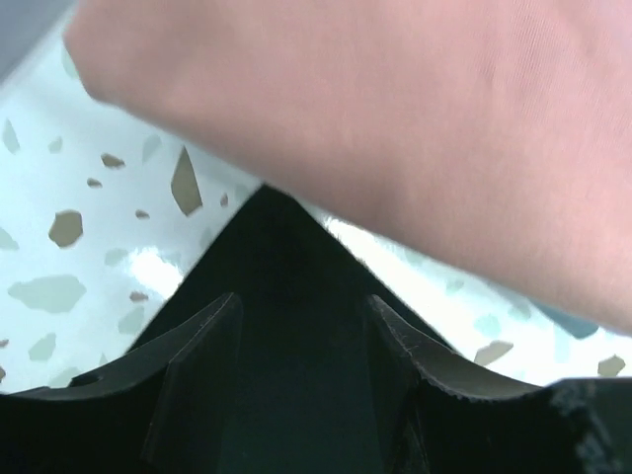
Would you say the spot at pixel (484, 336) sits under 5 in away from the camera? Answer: No.
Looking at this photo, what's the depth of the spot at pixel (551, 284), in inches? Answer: Its depth is about 4.6 in.
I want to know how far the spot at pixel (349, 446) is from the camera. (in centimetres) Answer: It's roughly 21.6 cm from the lens.
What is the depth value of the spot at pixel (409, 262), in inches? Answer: I'd estimate 8.3 in.
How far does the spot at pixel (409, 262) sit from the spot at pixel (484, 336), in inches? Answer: 2.5 in
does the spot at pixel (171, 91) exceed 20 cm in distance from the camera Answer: No.
